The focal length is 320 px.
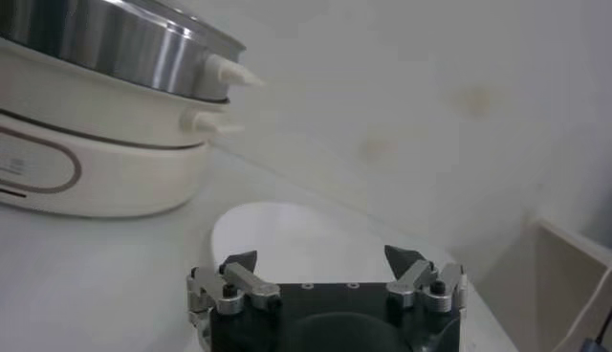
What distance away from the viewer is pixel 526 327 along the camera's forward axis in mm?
751

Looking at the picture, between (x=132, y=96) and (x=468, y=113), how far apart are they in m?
0.623

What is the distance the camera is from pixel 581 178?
66.4 centimetres

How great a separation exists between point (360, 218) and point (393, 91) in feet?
0.911

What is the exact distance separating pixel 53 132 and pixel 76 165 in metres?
0.033

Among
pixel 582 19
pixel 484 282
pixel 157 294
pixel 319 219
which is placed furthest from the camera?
pixel 484 282

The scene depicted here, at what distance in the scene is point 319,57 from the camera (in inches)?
26.16

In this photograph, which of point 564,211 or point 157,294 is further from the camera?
point 564,211

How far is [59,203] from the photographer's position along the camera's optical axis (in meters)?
0.291

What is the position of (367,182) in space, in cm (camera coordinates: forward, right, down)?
(71.0, 13.3, 0.1)

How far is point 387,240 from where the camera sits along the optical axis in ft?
2.038

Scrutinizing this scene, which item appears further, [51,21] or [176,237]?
[176,237]

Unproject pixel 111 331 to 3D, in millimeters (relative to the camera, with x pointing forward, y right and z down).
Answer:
(224, -142, 107)

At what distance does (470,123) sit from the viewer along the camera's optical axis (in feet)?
2.168

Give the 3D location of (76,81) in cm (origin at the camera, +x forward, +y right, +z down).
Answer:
(25.7, -19.1, -8.2)

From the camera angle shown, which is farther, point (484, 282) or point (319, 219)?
point (484, 282)

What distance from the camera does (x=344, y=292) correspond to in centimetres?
15.9

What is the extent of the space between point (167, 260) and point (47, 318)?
108 mm

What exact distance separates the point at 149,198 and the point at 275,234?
168mm

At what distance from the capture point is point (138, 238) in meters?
0.328

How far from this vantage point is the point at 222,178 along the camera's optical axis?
1.882 ft

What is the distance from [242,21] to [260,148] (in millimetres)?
272

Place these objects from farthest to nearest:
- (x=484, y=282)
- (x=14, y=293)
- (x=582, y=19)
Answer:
(x=484, y=282) > (x=582, y=19) > (x=14, y=293)
